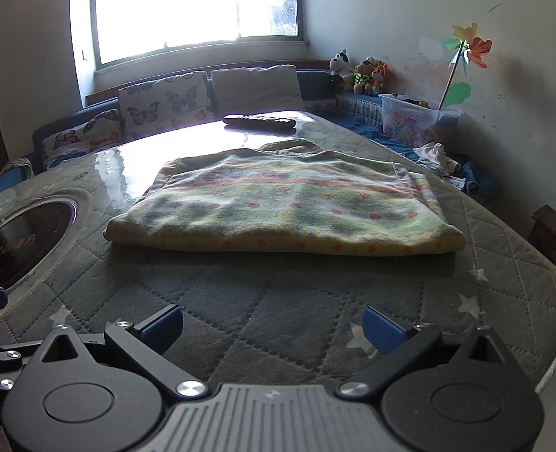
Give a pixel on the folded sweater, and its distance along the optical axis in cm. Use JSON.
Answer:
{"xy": [287, 209], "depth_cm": 23.1}

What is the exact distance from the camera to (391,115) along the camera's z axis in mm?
1376

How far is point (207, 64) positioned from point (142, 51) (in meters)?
0.67

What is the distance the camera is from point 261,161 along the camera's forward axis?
32.3 centimetres

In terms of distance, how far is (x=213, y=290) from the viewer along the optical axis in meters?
0.19

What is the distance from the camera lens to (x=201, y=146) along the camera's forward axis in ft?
1.52

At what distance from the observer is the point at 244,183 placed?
0.896 ft

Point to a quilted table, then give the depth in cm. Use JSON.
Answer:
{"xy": [309, 302], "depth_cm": 17.7}

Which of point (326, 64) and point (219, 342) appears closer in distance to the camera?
point (219, 342)

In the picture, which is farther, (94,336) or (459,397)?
(94,336)

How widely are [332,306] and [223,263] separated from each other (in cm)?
9.0

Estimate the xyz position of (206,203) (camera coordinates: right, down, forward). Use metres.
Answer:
(-0.065, -0.021, 0.246)

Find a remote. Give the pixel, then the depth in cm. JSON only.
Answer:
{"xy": [259, 121], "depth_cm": 53.8}

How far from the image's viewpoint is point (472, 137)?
3.796 ft

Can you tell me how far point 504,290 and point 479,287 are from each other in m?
0.03

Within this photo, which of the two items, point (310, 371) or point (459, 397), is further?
point (310, 371)

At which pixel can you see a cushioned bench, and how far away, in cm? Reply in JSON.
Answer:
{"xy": [111, 100], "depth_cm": 151.0}

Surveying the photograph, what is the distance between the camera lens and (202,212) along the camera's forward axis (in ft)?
0.77

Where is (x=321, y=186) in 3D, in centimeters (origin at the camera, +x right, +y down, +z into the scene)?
(4.3, -3.9, 26.8)

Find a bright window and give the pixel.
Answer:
(197, 14)

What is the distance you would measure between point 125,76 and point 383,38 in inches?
84.16

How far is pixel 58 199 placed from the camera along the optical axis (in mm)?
345
